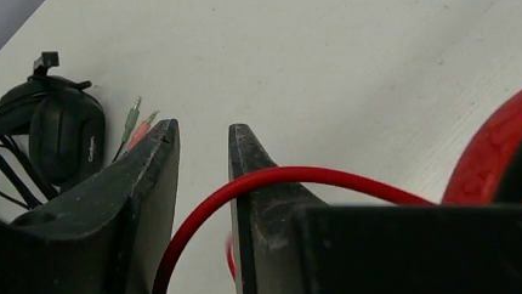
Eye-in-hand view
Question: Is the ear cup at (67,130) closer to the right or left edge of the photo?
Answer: Left

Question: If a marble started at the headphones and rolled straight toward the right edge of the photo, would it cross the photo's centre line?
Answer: Yes

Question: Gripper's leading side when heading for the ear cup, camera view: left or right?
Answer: Left

